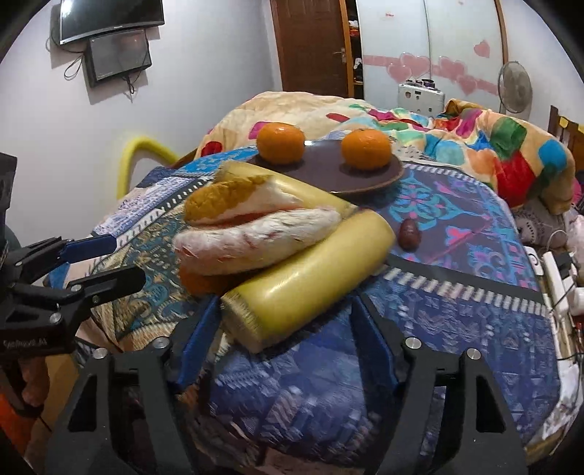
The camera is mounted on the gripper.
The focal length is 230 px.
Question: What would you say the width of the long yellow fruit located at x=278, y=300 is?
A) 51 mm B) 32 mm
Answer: B

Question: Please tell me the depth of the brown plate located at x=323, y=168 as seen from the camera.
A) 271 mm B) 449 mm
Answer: A

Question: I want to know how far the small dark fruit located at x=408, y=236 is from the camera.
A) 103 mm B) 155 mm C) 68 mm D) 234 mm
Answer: B

